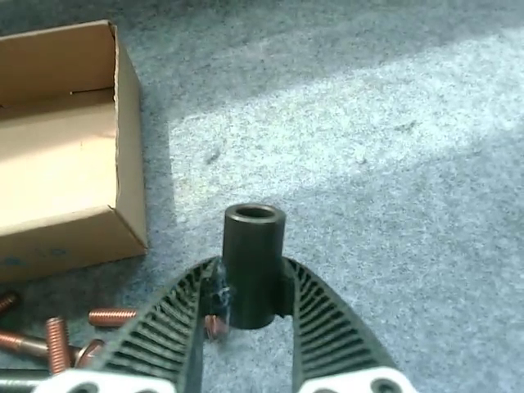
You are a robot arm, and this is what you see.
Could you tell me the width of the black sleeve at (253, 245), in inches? 0.7 in
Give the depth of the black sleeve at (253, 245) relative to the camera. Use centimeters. 11.0 cm
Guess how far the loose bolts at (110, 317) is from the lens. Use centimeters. 19.3 cm
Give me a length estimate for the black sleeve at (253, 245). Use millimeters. 40 mm
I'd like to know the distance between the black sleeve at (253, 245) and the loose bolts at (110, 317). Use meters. 0.123 m
